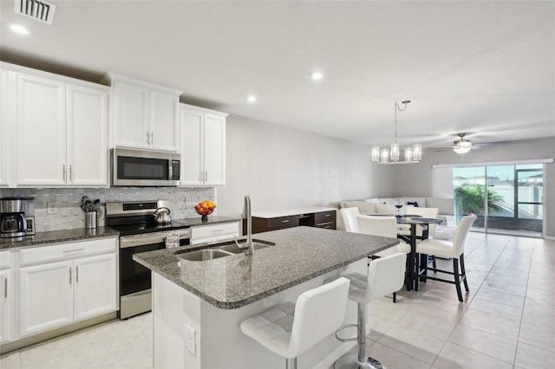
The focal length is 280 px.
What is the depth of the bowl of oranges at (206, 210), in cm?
366.2
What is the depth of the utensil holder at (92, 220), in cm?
293.2
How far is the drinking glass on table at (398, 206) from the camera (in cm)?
439.1
